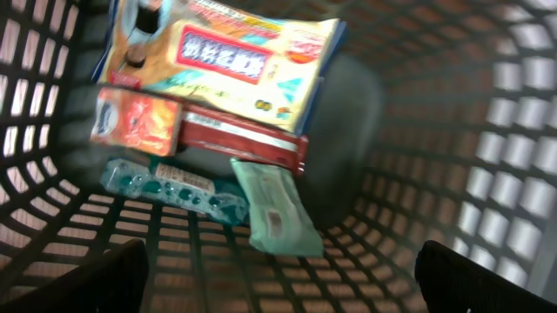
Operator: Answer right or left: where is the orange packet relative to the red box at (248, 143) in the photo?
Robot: left
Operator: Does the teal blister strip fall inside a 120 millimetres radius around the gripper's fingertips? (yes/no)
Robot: no
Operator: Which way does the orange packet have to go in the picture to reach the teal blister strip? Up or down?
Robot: down
